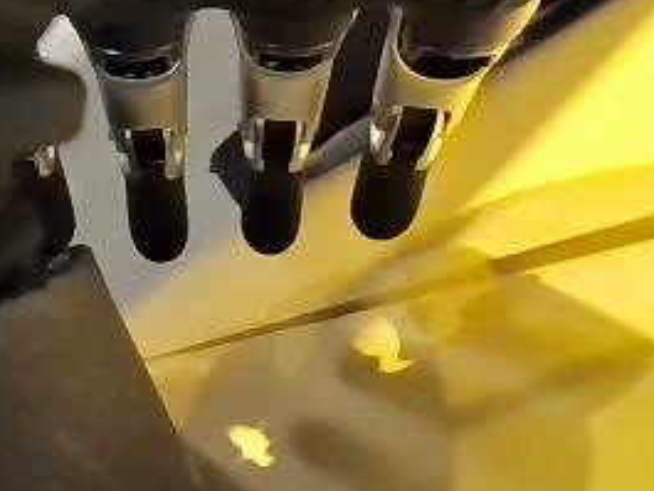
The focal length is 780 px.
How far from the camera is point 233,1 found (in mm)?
90

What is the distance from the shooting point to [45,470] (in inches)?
2.90

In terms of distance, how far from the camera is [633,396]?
0.140 meters

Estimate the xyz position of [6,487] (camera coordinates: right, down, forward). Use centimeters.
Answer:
(-3.0, 2.2, 6.8)

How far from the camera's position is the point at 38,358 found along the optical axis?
0.248ft

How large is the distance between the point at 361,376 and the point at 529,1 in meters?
0.099

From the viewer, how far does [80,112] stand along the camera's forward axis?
0.070m

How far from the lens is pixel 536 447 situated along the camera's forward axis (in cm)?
14.3

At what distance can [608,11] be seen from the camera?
0.233 m

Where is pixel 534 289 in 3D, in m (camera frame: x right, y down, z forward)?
(0.043, 0.010, 0.173)

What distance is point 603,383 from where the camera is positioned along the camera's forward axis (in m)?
0.145

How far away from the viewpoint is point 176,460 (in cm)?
11.3

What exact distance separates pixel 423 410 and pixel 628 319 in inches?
1.67

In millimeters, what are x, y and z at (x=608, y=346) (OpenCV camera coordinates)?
(51, 19, 150)
